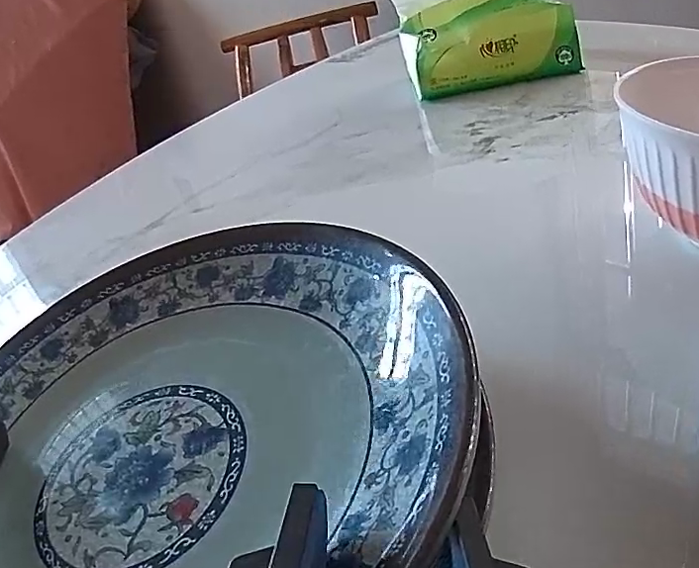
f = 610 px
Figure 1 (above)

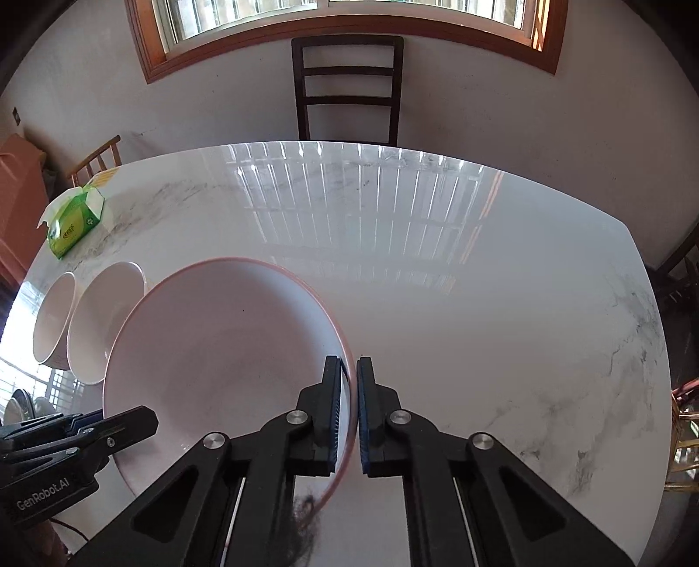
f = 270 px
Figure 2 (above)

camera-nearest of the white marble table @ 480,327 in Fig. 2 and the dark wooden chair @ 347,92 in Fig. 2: The white marble table.
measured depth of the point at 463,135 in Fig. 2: 75.4 cm.
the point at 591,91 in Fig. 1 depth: 40.1 cm.
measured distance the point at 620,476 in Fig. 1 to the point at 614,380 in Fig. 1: 3.9 cm.
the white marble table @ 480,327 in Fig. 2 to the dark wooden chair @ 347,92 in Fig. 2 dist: 86.3 cm.
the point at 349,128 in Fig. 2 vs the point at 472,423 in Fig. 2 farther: The point at 349,128 in Fig. 2.
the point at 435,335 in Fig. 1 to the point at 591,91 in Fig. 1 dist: 33.4 cm.
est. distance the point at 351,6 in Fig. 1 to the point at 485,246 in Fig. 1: 131.4 cm.
